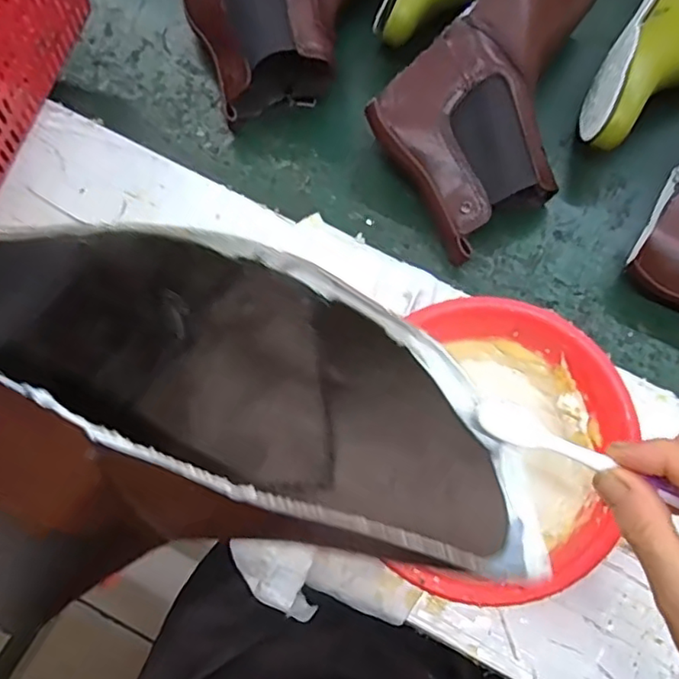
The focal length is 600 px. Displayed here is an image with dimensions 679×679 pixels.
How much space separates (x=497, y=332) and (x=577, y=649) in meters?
0.23

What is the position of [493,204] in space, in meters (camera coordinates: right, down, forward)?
(0.130, -0.112, 0.510)

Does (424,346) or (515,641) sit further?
(515,641)

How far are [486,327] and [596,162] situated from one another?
267mm

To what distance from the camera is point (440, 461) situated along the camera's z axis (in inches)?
10.01

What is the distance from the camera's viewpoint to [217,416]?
0.26 meters

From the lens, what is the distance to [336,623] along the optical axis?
47.4cm

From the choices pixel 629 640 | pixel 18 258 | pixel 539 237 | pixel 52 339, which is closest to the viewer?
pixel 18 258

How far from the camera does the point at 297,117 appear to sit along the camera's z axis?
1.953 feet

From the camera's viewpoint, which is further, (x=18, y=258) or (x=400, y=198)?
(x=400, y=198)

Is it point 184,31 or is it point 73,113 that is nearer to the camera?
point 73,113

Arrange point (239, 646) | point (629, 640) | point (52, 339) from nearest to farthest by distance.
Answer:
1. point (52, 339)
2. point (629, 640)
3. point (239, 646)

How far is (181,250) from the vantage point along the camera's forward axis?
22.8cm

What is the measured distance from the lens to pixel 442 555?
173 millimetres

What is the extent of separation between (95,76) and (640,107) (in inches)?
19.36

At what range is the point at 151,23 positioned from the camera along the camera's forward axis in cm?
63.6

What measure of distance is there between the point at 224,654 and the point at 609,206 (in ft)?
1.66

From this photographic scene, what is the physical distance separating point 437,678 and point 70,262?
403 mm

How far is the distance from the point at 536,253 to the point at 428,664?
35.9 centimetres

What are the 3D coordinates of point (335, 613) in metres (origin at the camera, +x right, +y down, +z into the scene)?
(-0.003, 0.229, 0.481)

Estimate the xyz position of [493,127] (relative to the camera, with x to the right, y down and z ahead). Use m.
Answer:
(0.127, -0.171, 0.505)

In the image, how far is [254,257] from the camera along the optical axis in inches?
9.13

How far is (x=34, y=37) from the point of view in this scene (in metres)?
0.51
